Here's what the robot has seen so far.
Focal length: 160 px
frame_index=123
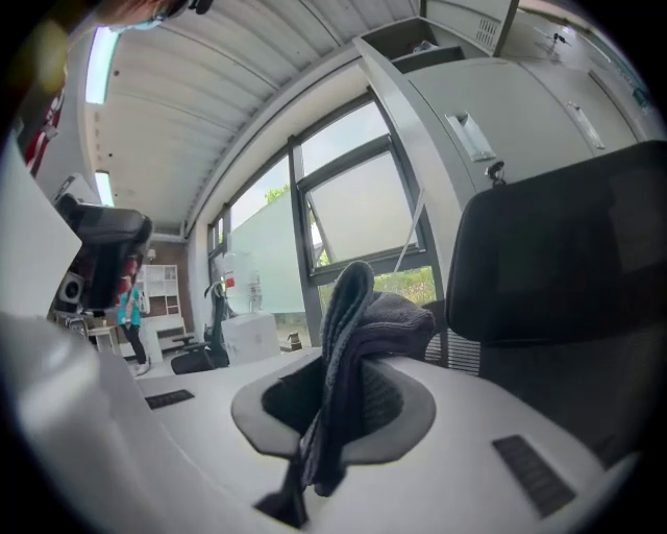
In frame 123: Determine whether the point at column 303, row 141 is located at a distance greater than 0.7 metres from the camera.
yes
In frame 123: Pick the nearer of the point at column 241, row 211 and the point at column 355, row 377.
the point at column 355, row 377
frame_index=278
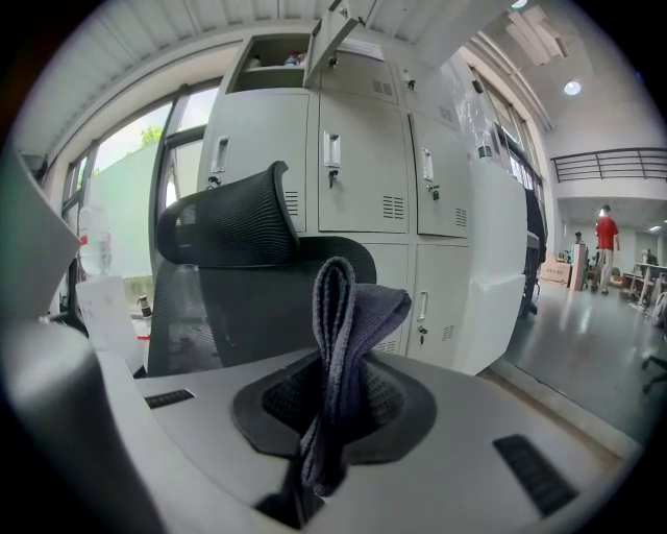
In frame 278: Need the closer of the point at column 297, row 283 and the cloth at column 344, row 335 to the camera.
the cloth at column 344, row 335
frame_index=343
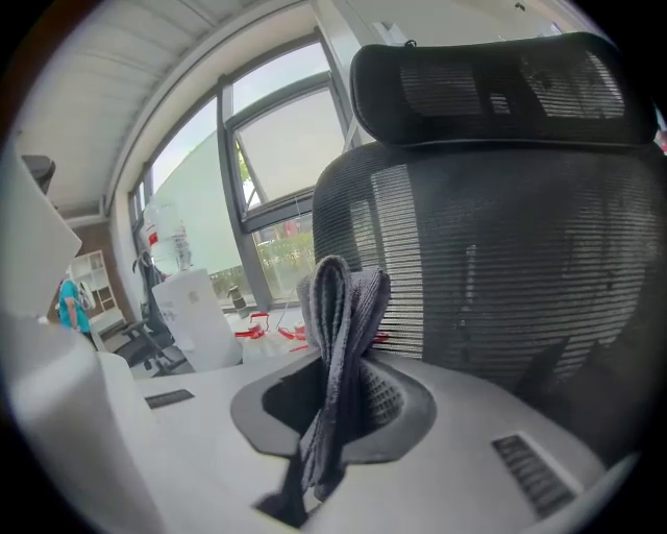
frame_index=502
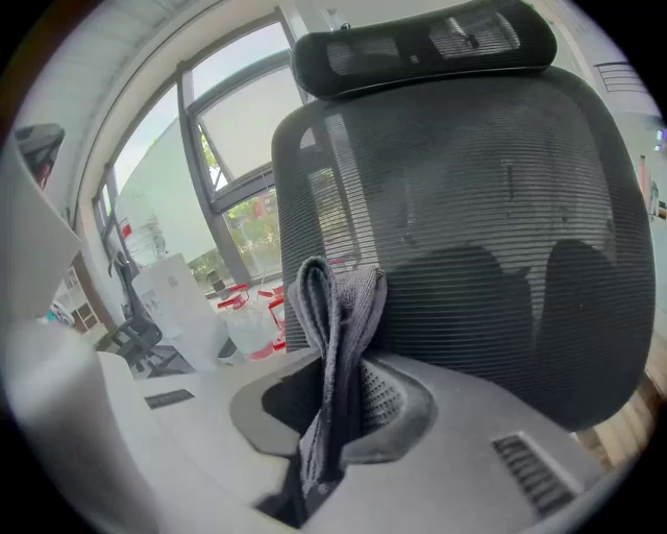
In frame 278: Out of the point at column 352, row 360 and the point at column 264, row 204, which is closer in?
the point at column 352, row 360
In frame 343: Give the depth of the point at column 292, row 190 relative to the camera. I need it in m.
1.06 metres
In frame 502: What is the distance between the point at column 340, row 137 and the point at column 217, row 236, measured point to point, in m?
1.24 metres
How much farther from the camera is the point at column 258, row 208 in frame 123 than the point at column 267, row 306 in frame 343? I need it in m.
0.55 metres
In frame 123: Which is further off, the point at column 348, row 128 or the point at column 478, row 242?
the point at column 348, row 128
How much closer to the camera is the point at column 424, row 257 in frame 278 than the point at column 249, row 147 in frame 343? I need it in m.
0.51 metres
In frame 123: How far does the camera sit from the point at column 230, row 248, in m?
2.23 metres
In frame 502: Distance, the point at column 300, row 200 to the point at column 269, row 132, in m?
1.19 metres
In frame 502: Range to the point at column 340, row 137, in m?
0.15 metres
